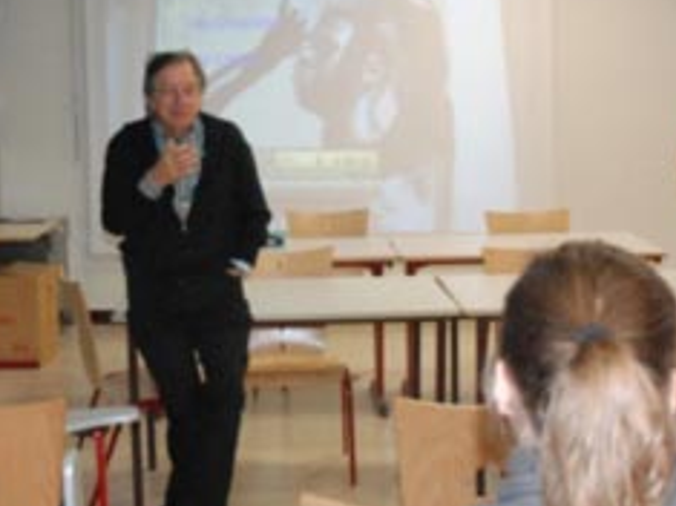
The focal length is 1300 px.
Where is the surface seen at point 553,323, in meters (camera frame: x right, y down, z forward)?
(0.22, 0.07, 1.39)

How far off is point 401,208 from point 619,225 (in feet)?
4.25

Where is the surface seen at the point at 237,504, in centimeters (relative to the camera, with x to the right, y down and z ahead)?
(-35, 85, 443)

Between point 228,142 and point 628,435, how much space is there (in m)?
2.56

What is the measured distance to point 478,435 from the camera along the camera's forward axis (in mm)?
2622

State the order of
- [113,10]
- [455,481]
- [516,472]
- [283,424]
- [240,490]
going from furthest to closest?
[113,10] > [283,424] > [240,490] > [455,481] > [516,472]

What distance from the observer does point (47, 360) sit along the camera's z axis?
6.68m

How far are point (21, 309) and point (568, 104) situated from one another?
3397mm

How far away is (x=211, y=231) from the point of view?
3.66 m

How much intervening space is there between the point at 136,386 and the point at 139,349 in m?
0.30

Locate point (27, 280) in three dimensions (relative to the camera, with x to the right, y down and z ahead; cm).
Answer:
(-159, 14, 656)

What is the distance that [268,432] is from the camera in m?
5.32

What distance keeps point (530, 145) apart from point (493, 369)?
636 cm

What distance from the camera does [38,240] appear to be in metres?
7.27

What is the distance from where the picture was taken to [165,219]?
12.0 feet

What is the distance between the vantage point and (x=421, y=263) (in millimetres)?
5485

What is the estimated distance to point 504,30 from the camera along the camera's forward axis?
765cm

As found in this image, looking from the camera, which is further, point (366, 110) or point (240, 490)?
point (366, 110)

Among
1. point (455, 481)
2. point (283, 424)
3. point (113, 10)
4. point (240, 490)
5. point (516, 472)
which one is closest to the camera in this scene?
point (516, 472)

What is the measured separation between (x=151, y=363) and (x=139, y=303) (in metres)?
0.18

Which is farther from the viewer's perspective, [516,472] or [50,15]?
[50,15]

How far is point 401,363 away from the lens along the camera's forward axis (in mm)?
6485

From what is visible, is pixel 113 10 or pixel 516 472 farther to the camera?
pixel 113 10
